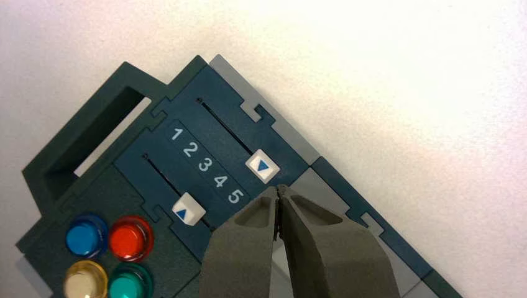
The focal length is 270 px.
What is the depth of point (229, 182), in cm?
17.9
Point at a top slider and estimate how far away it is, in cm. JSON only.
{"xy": [261, 165], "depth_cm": 16.9}
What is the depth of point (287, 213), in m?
0.113
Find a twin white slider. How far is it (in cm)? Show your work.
Pixel: (187, 210)
Edges: (178, 200), (199, 220)
Apparent size = √((199 - 178)² + (220 - 200)²) = 29 px
Physical size ≈ 1.9 cm
Distance from the camera = focal length × physical size / apparent size = 270 × 1.9 / 29 = 17.7 cm
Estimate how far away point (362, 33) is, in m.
0.261
